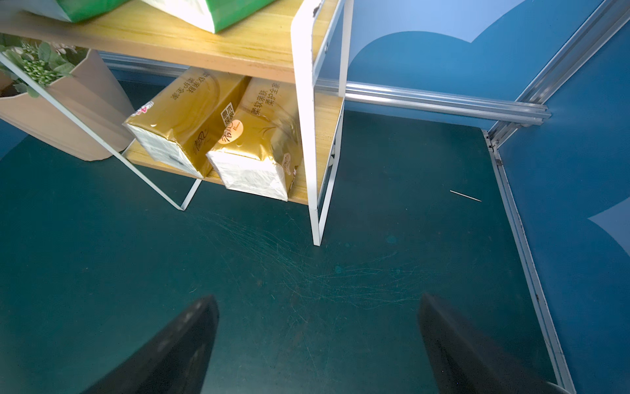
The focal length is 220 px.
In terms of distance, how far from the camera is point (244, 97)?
0.269m

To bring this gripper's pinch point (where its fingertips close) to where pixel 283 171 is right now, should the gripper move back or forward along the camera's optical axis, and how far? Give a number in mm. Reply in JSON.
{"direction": "forward", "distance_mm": 143}

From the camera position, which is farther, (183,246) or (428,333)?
(183,246)

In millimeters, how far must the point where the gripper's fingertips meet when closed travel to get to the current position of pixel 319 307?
310

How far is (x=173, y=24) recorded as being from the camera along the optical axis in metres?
0.165

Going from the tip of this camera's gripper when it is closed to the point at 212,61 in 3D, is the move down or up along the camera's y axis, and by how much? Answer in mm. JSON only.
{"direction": "up", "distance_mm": 131}

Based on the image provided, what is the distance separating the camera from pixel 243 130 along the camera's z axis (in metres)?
0.234

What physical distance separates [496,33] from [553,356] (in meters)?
0.534

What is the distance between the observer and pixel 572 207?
403mm

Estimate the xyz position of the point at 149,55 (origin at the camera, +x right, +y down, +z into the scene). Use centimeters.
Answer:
(-11.9, -8.9, 15.9)

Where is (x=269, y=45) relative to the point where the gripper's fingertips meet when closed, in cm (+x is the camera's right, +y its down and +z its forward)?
(-3.2, -14.2, 5.8)

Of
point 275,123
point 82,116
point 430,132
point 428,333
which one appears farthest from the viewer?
point 430,132

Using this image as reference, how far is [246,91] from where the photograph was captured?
0.904 feet

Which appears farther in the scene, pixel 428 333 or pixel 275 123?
pixel 275 123

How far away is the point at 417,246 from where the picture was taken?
0.426 m

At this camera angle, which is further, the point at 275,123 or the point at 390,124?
the point at 390,124

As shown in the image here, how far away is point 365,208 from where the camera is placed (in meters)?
0.466

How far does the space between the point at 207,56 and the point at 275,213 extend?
336mm

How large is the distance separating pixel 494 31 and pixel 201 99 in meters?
0.542

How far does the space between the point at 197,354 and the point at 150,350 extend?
25 millimetres

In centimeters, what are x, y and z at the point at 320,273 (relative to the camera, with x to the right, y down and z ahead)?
(1.0, 14.5, 40.0)

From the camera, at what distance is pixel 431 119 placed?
595 mm

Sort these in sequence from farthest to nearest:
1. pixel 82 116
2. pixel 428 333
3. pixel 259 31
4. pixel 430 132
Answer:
pixel 430 132 > pixel 82 116 > pixel 259 31 > pixel 428 333

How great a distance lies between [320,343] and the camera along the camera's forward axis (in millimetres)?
348

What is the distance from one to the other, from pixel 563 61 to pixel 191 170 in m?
0.690

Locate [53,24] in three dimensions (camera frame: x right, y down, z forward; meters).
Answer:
(-0.193, -0.111, 0.162)

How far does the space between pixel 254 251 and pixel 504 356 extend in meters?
0.400
